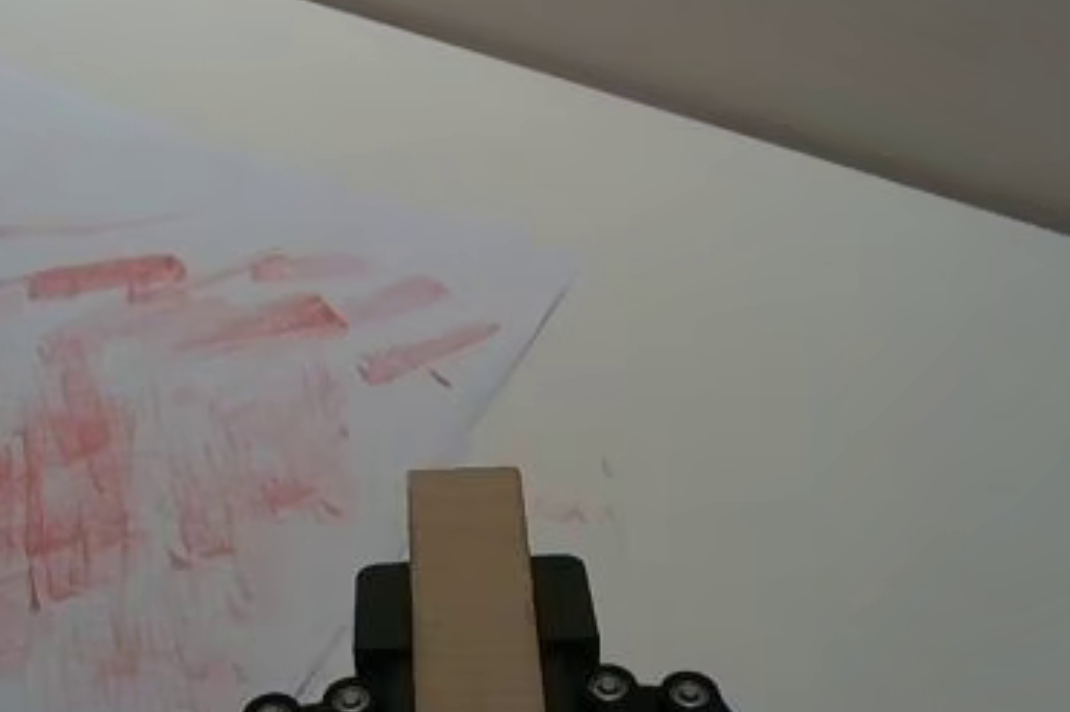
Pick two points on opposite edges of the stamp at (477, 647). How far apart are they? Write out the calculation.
Real span ≈ 1.7 cm
Opposite edges: (410, 651), (536, 644)
Span in the image = √((536 − 410)² + (651 − 644)²) = 126 px
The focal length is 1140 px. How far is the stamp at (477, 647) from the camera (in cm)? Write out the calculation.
Distance from the camera = focal length × real span / span in the image = 1140 × 1.7 / 126 = 15.4 cm
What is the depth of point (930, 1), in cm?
34.6
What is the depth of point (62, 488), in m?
0.256
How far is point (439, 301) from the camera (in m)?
0.309
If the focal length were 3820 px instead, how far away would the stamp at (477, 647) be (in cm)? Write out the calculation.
Distance from the camera = focal length × real span / span in the image = 3820 × 1.7 / 126 = 51.5 cm
